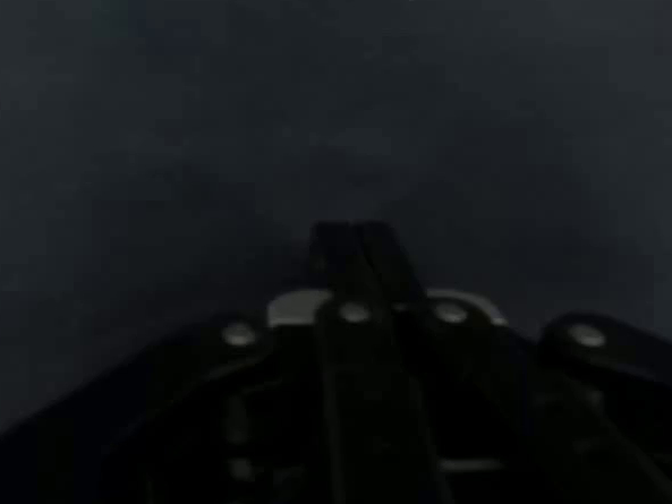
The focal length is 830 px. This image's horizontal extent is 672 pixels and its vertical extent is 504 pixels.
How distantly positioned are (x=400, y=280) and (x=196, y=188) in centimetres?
7.1

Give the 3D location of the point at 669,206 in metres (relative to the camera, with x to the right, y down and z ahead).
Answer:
(0.074, -0.011, 0.202)

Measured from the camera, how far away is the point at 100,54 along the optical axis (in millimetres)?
226

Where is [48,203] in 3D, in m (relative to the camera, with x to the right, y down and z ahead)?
(-0.069, -0.012, 0.193)

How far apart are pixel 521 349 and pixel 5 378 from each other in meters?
0.102

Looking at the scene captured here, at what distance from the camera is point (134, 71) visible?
0.731 feet

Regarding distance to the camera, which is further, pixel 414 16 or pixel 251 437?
pixel 414 16

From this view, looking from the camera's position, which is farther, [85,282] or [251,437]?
[85,282]

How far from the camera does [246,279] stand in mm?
182

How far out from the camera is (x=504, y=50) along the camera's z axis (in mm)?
233

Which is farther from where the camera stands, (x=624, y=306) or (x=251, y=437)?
(x=624, y=306)

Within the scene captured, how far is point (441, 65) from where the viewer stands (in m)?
0.228

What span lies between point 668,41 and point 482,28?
48 mm

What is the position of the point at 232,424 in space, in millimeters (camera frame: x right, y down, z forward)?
(-15, 25, 122)

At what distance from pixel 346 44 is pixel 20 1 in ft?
0.333

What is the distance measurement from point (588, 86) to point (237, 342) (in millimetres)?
144

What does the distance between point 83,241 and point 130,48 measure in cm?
7.0

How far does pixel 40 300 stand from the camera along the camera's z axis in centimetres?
17.6

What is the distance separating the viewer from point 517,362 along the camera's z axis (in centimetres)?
11.5

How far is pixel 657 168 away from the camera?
0.685 feet

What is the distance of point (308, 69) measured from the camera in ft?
0.740
